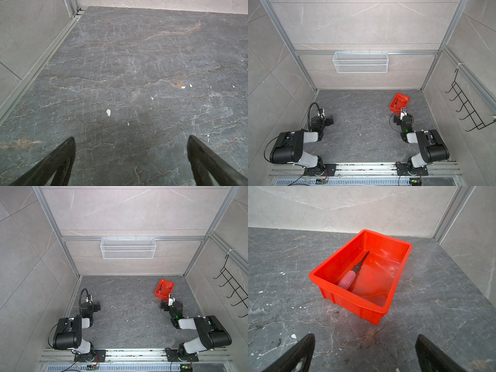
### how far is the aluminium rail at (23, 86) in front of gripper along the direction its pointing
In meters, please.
0.156 m

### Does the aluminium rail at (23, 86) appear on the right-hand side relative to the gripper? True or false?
false

